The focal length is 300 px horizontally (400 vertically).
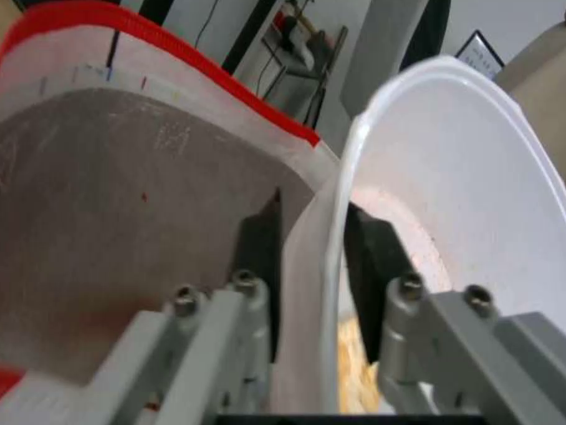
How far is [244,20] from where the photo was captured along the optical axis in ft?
3.93

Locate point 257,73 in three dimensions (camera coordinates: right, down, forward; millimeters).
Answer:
(-135, -542, 1590)

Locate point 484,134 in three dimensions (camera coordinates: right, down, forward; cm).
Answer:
(11.4, -3.3, 16.9)

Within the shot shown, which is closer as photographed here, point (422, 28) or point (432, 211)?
point (432, 211)

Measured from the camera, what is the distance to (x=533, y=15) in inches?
74.81

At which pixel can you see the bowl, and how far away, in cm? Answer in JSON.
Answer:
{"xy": [475, 198], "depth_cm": 18.4}

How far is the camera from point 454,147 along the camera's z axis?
0.575ft

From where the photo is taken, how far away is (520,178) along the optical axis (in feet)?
0.56

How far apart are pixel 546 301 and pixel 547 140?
0.49m

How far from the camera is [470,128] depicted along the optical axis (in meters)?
0.17

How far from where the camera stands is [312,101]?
7.739ft

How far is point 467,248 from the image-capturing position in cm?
19.5

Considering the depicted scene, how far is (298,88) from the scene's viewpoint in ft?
6.62

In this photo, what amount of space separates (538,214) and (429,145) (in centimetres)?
7.2

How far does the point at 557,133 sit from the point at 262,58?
1292mm

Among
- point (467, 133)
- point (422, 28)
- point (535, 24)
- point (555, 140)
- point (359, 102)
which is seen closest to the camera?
point (467, 133)

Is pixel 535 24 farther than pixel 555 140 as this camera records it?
Yes

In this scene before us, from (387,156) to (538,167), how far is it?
8.3cm
